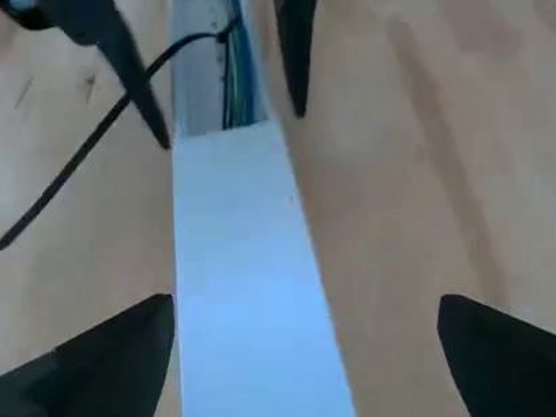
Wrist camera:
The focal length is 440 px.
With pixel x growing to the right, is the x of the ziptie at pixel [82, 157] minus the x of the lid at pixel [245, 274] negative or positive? negative
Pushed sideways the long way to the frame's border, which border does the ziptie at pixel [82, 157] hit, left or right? right
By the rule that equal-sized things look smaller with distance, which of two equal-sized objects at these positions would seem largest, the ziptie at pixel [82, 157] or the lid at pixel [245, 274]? the lid
